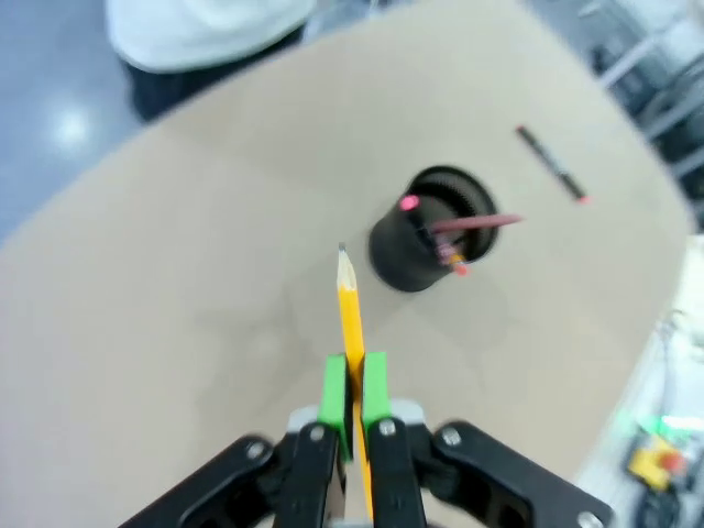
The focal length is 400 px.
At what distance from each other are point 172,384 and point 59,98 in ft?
5.522

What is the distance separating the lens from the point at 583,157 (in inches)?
19.62

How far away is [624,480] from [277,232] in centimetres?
72.8

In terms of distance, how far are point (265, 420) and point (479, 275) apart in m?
0.256

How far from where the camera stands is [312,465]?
92 millimetres

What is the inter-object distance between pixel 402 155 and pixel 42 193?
1458 millimetres

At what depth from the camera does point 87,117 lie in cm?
127.1

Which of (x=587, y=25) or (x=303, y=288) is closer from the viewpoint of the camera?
(x=303, y=288)

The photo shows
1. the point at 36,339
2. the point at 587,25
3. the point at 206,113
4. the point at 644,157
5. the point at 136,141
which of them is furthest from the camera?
the point at 587,25

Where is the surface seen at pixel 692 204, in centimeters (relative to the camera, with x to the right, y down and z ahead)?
(207.5, -42.1, 179.5)

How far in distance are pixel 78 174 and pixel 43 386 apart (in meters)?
1.297

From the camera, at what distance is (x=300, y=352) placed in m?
0.344

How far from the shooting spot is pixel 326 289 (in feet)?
1.194

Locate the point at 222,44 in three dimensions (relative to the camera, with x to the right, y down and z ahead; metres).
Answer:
(-0.184, -0.318, 0.473)

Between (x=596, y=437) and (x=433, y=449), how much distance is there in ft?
1.424

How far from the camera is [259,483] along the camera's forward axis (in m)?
0.094

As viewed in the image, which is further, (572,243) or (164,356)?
(572,243)

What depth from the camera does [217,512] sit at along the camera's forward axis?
84mm

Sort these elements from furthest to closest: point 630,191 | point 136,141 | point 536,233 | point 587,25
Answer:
point 587,25, point 630,191, point 536,233, point 136,141

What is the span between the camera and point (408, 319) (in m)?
0.376

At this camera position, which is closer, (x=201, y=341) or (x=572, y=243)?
(x=201, y=341)

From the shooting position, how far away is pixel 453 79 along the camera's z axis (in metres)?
0.467

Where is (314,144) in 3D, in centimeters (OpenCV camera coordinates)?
(-4.2, -13.2, 39.6)
